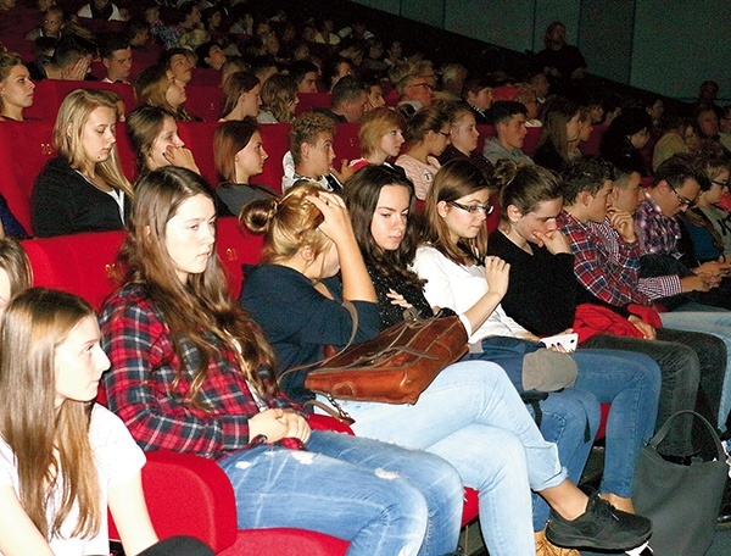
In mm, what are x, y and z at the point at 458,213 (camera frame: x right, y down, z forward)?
(264, -181, 2887)

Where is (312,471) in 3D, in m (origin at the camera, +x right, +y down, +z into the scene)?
(-0.10, 0.36, 1.88)

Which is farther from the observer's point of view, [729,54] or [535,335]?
[729,54]

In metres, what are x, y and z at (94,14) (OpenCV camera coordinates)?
(-2.06, -2.00, 7.73)

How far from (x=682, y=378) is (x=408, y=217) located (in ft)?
3.29

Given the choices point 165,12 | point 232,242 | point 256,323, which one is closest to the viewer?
point 256,323

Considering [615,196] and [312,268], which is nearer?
[312,268]

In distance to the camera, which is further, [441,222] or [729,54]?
[729,54]

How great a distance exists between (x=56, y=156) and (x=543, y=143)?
3065 mm

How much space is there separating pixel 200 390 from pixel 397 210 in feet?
2.85

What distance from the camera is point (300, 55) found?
25.8ft

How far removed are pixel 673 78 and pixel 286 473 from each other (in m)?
9.15

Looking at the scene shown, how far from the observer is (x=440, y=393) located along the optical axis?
2.32 meters

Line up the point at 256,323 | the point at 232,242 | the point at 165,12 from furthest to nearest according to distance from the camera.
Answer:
the point at 165,12, the point at 232,242, the point at 256,323

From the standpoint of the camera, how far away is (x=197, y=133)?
376 centimetres

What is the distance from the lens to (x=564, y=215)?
11.4 feet

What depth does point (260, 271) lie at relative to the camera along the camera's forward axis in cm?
223

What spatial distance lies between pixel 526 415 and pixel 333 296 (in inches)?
21.0

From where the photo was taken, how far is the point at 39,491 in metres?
1.49

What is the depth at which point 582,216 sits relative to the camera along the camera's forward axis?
3559 millimetres

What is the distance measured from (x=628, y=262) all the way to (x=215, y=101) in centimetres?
256

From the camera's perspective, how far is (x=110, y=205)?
283 centimetres

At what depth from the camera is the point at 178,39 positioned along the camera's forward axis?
757cm
